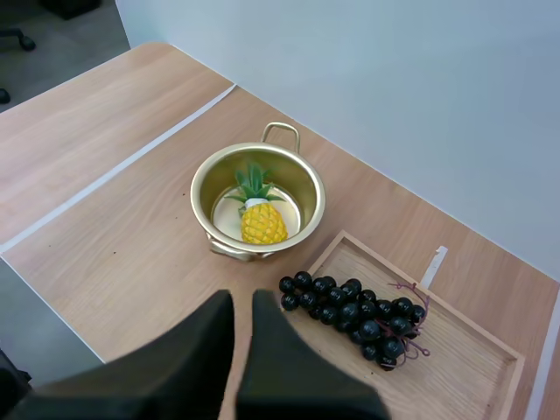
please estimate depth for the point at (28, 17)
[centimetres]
186.9
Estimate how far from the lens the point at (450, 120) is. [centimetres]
42.3
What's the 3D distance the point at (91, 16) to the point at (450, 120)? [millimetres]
2243
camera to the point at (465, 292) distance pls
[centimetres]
45.5
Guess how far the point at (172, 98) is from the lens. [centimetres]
59.8
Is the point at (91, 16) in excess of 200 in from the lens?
nope
